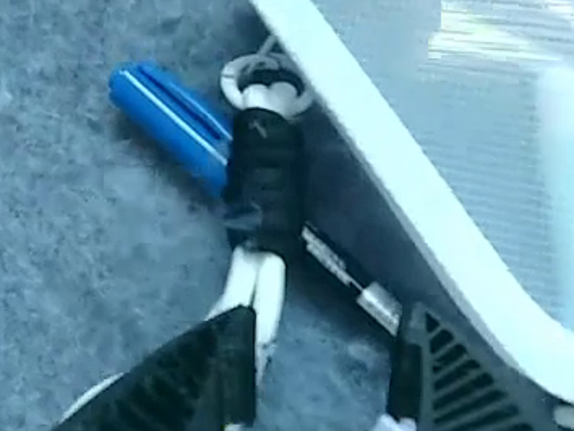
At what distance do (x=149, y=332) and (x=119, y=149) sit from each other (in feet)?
0.159

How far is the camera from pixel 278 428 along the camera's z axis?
7.09 inches

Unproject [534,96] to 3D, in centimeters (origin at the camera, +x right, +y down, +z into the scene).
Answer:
(5.3, -2.5, 15.5)

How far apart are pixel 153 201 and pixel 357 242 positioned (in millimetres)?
54

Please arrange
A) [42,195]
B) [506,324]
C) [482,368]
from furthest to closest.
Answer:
[42,195], [506,324], [482,368]

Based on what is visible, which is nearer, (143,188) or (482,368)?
(482,368)

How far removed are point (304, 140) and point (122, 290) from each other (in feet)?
0.200

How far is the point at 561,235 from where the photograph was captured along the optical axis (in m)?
0.152

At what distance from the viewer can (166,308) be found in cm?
18.8

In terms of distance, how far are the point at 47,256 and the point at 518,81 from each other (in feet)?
0.414

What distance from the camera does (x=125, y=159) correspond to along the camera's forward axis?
0.193 metres

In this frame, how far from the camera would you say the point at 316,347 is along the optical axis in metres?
0.179

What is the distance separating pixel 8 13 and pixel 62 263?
7.1cm

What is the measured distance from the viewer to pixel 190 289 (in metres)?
0.187

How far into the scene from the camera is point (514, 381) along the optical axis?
0.106 m

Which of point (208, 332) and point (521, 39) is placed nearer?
point (208, 332)

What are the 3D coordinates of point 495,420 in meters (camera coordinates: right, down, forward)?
(0.028, 0.027, 0.098)

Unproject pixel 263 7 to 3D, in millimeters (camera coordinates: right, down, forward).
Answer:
(-5, -47, 162)

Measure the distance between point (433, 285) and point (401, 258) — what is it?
0.40 inches

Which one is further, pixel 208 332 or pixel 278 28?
pixel 278 28

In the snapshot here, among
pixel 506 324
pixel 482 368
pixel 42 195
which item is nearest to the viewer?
pixel 482 368

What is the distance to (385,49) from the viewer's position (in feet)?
0.522

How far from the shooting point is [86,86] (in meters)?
0.196
